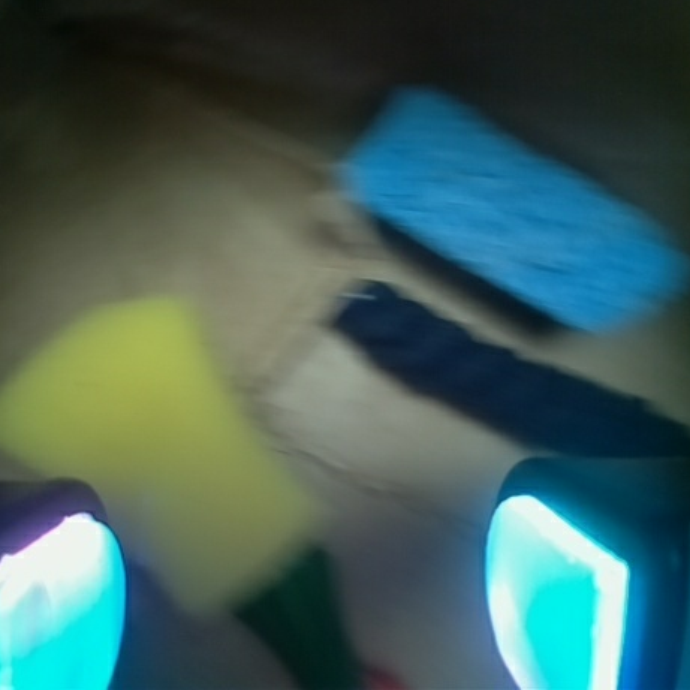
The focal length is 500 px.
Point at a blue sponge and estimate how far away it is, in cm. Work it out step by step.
Pixel: (490, 204)
Endpoints: (483, 278), (555, 160)
Apparent size = √((555 − 483)² + (278 − 160)²) = 138 px
Actual size ≈ 2.8 cm
Depth = focal length × actual size ÷ apparent size = 500 × 2.8 ÷ 138 = 10.1 cm
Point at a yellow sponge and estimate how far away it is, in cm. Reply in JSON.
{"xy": [121, 406], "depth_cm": 8.4}
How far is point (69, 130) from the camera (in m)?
0.121
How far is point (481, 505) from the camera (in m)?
0.112
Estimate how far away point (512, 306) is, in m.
0.110
